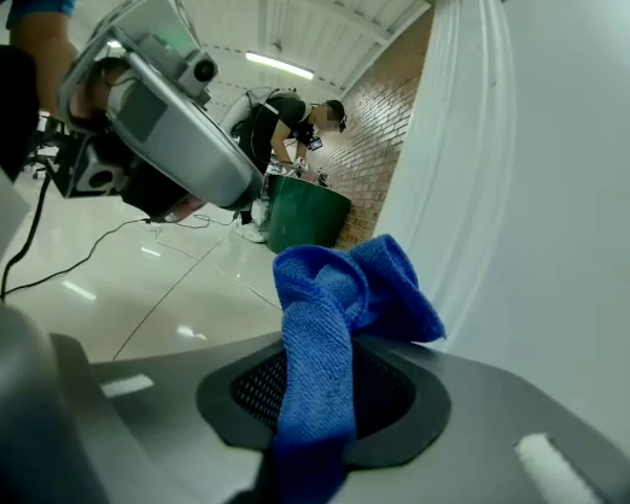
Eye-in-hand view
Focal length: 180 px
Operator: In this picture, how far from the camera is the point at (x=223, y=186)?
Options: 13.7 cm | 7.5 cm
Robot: 7.5 cm
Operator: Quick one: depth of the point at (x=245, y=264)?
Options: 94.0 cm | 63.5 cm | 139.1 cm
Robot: 94.0 cm
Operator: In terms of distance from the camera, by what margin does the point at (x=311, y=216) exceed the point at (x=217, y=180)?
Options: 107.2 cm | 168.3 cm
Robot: 107.2 cm
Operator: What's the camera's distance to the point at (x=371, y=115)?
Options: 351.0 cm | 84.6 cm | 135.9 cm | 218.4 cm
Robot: 135.9 cm
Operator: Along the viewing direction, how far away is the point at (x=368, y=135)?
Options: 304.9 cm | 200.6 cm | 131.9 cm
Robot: 131.9 cm
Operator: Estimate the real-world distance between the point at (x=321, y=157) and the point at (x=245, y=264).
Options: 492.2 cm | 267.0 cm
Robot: 267.0 cm
